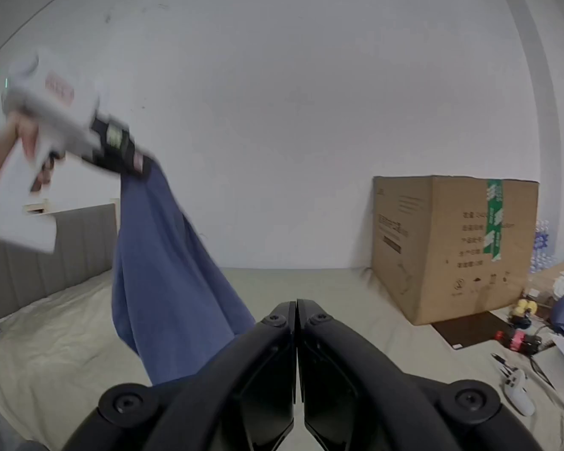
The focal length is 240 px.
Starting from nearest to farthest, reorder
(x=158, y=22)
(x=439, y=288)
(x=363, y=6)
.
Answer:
1. (x=439, y=288)
2. (x=363, y=6)
3. (x=158, y=22)

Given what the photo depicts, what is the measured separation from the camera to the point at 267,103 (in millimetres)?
1147

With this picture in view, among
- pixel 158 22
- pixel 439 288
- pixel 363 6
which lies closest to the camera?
pixel 439 288

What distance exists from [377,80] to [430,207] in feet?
2.83

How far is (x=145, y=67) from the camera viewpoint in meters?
1.15

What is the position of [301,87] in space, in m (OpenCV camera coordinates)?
(0.091, -0.717, 1.117)

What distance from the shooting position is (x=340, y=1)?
98.3cm

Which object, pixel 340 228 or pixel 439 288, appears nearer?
pixel 439 288

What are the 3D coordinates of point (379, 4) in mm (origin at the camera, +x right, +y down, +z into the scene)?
(571, -1326, 959)

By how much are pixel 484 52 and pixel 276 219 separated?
5.892 feet

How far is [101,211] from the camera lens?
113.2cm

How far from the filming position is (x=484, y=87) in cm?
99.5

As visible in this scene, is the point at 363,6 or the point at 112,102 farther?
the point at 112,102

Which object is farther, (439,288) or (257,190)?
(257,190)

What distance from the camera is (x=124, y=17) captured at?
107.8 cm

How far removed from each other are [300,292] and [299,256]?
0.32 meters

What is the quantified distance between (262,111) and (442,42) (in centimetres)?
122.2

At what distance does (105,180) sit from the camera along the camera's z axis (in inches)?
51.04

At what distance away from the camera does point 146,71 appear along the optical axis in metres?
1.15

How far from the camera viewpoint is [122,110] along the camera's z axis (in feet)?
3.96

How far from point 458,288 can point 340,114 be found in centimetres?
96.9

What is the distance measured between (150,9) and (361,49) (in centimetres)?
149.1

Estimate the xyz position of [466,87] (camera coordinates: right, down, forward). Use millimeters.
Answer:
(1117, -815, 1012)
